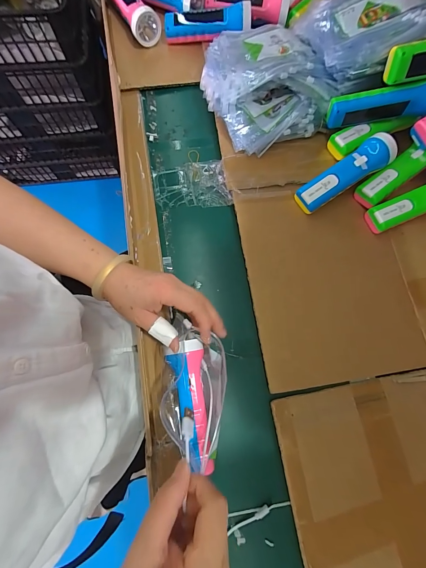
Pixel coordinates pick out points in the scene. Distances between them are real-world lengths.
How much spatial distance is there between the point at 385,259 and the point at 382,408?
22.5 cm

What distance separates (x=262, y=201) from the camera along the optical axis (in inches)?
16.92

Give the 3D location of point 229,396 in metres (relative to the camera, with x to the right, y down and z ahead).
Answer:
(0.025, 0.164, 0.377)

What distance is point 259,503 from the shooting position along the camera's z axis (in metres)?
0.34

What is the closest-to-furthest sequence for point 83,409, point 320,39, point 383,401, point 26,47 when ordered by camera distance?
1. point 83,409
2. point 383,401
3. point 320,39
4. point 26,47

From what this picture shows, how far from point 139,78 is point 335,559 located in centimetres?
87.3

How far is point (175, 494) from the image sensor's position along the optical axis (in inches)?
8.08

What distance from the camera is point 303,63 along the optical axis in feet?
1.32

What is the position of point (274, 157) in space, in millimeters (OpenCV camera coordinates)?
(105, -214, 440)

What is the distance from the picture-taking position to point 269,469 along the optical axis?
1.130ft

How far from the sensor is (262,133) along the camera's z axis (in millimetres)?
431

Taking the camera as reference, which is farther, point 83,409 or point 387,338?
point 387,338

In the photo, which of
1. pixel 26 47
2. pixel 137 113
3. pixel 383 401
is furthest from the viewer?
pixel 26 47

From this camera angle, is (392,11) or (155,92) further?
(155,92)

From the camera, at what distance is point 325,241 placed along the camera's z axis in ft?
1.37

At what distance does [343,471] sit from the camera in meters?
0.34

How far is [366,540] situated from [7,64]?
1305 mm

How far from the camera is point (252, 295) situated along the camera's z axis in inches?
15.41

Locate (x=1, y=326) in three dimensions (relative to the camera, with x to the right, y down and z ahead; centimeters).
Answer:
(-16.8, 3.4, 20.6)

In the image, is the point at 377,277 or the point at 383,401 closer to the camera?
the point at 383,401

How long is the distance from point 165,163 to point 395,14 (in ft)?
1.31

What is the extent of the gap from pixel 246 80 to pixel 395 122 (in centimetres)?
25.5

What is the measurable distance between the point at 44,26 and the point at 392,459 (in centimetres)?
120.6
